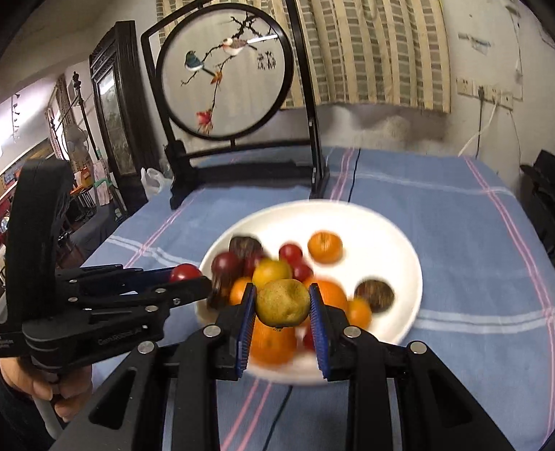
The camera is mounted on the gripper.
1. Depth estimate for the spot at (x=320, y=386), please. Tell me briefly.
0.155 meters, roughly.
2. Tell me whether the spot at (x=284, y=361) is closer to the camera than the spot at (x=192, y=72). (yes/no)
Yes
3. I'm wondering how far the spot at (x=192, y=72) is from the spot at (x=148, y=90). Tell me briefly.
Approximately 1.302 meters.
